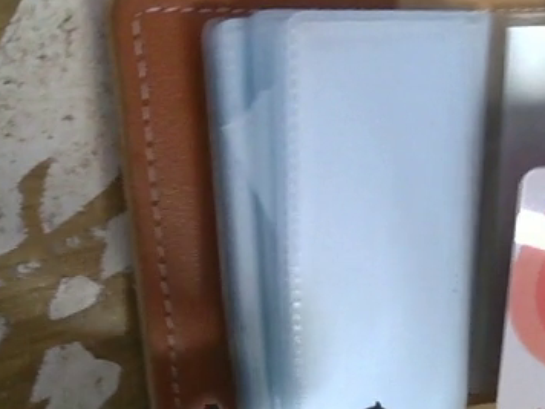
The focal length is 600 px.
- point (230, 43) depth value: 8.6 cm
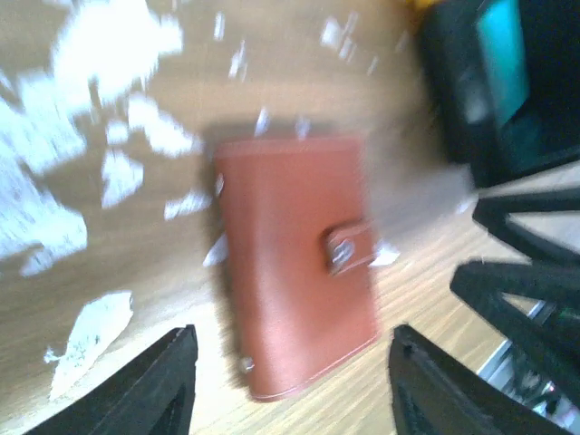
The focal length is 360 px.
- point (572, 270) depth value: 11.8 cm
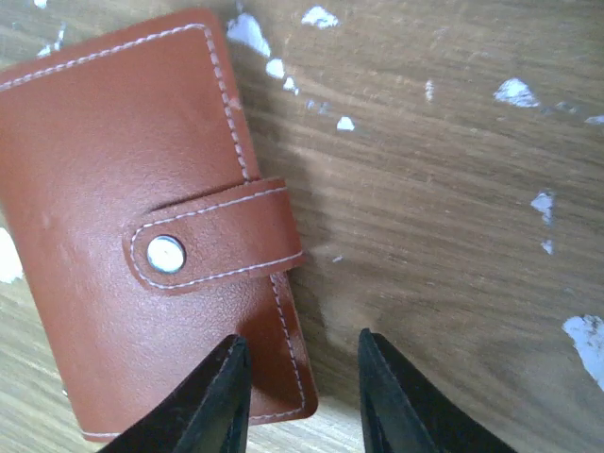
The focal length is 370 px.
- point (551, 393) depth value: 8.8 cm
